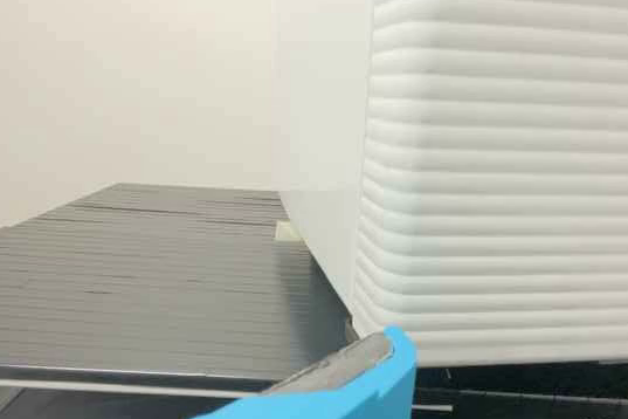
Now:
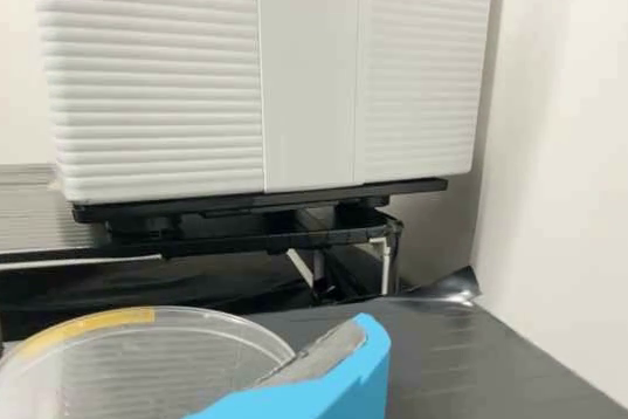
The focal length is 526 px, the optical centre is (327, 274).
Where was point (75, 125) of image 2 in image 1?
[417, 257]
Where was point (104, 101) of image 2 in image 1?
[468, 222]
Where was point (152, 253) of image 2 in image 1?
[442, 403]
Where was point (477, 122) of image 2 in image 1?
out of view
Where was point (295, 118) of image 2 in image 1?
out of view
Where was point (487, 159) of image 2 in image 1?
out of view
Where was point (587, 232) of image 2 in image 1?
out of view
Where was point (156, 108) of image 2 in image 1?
[541, 233]
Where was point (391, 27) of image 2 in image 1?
out of view
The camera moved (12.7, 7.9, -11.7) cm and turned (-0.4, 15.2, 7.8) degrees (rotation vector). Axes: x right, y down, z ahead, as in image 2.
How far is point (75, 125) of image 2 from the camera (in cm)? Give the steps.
Same point in image 1: (417, 257)
Lens distortion: small
With the camera's turn undone = (417, 257) rotated by (0.4, -15.2, -7.8) degrees = (274, 251)
Parallax in x = 274 − 75 = 199 px
Pixels from centre = 274 − 327 = -53 px
Depth = (focal length × move right − pixels from centre × move ahead) ÷ parallax = (526 × 12.7 − (-53) × (-11.7)) ÷ 199 = (6680.2 − 620.1) ÷ 199 = 6060.1 ÷ 199 = 30.5 cm
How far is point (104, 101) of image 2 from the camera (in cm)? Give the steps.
Same point in image 1: (468, 222)
Lens distortion: small
With the camera's turn undone = (468, 222) rotated by (0.4, -15.2, -7.8) degrees = (317, 211)
Parallax in x = 317 − 104 = 213 px
Pixels from centre = 317 − 327 = -10 px
Depth = (focal length × move right − pixels from centre × move ahead) ÷ parallax = (526 × 12.7 − (-10) × (-11.7)) ÷ 213 = (6680.2 − 117) ÷ 213 = 6563.2 ÷ 213 = 30.8 cm
